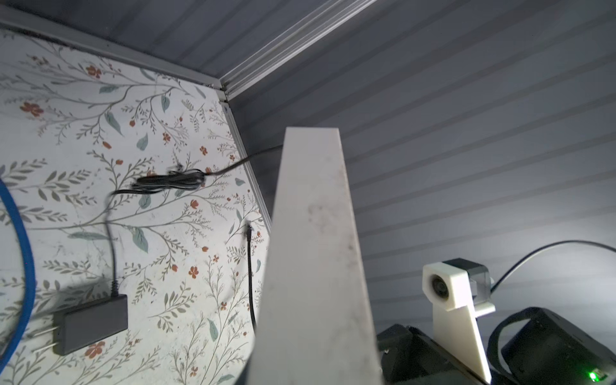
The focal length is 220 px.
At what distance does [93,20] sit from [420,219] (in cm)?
64.8

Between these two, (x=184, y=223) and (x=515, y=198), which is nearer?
(x=184, y=223)

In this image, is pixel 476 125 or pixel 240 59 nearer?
pixel 476 125

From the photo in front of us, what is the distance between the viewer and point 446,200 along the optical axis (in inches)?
17.95

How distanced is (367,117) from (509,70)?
0.250 meters

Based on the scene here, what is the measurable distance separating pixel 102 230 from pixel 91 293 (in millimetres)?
65

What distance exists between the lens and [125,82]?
32.7 cm

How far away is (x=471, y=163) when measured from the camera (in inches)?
16.87

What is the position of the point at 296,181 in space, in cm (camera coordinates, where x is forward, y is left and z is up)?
(6.7, 0.3, 0.3)

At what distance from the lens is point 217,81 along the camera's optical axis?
0.546m

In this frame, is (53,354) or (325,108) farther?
(325,108)

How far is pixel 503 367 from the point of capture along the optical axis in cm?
21.8

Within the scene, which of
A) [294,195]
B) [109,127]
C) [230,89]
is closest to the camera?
[294,195]

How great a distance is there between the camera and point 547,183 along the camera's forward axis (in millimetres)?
394

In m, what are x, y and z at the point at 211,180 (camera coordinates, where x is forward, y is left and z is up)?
(0.422, 0.188, 0.022)

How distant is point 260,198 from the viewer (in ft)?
1.894

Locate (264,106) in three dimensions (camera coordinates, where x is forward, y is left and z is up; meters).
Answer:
(0.561, 0.112, 0.208)

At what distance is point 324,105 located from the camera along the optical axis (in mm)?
508

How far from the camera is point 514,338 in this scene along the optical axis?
213 mm

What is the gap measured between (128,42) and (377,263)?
64.1cm

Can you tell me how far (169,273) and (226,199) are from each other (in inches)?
6.57

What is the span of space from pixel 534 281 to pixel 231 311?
1.934 ft

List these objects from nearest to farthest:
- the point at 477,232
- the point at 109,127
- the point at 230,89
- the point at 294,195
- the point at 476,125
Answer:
the point at 294,195
the point at 109,127
the point at 476,125
the point at 477,232
the point at 230,89
